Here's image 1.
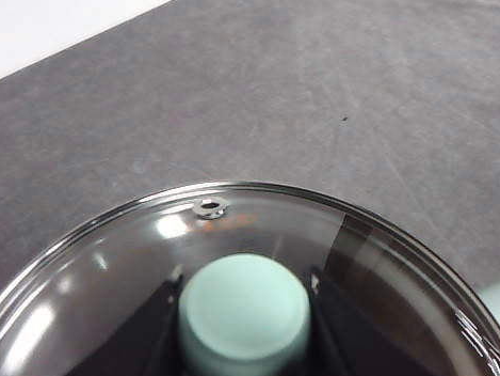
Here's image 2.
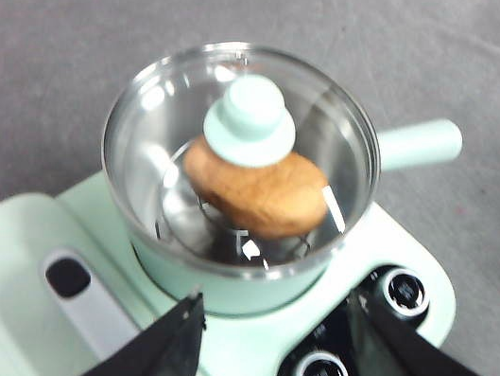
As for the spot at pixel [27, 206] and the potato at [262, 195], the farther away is the spot at pixel [27, 206].
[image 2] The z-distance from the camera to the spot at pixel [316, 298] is 30 cm.
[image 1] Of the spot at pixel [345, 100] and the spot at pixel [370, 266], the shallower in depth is the spot at pixel [370, 266].
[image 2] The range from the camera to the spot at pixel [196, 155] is 24 cm.
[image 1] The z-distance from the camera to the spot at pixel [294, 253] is 18 cm.
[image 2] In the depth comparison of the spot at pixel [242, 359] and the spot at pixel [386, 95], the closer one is the spot at pixel [242, 359].
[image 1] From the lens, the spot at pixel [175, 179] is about 39 cm away.
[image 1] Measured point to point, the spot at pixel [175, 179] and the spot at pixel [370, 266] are 24 cm apart.
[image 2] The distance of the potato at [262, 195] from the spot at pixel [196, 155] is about 4 cm.
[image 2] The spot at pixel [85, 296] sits 22 cm from the camera.
